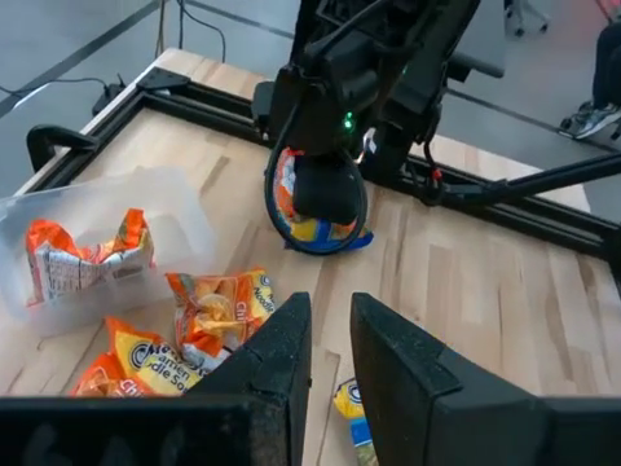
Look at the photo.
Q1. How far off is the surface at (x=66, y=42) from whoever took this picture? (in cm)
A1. It's about 212.6 cm away.

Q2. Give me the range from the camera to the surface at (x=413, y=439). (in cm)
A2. Maybe 6.6 cm.

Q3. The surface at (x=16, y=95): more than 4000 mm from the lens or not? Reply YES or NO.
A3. NO.

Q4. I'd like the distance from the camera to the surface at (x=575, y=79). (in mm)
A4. It's roughly 3234 mm from the lens.

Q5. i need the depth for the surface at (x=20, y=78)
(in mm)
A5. I'd say 1867 mm.

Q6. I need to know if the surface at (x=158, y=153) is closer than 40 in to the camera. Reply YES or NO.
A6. YES.

